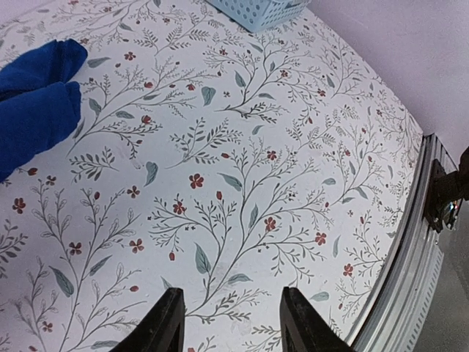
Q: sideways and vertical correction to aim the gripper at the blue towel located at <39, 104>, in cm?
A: left by 17.7, up by 6.7
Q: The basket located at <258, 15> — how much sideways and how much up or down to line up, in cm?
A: right by 4.1, up by 16.9
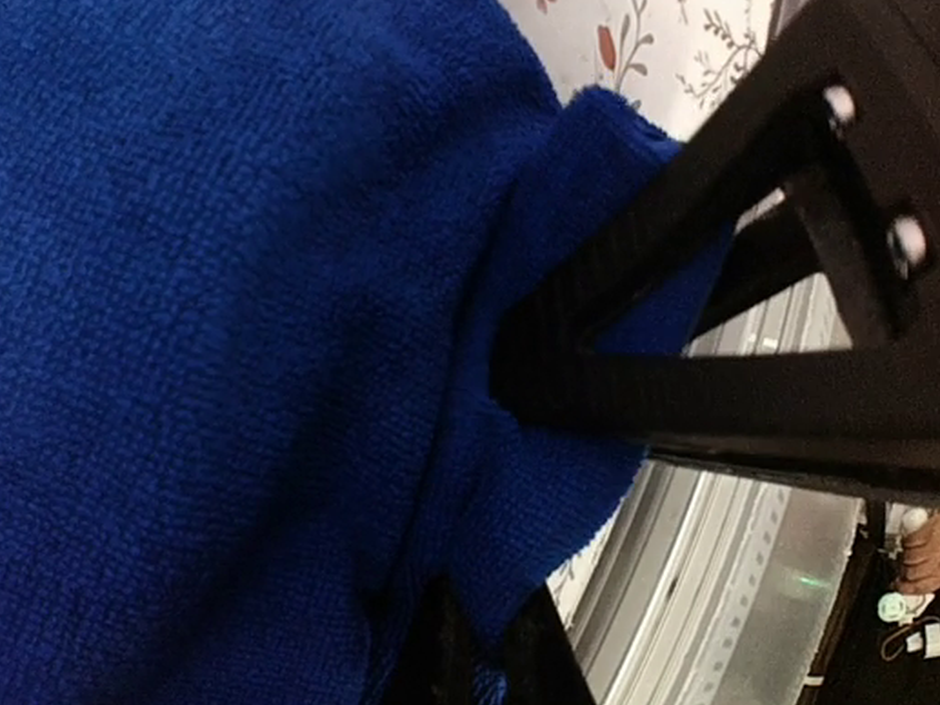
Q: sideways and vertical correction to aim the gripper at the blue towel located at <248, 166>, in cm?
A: left by 2.9, up by 7.0
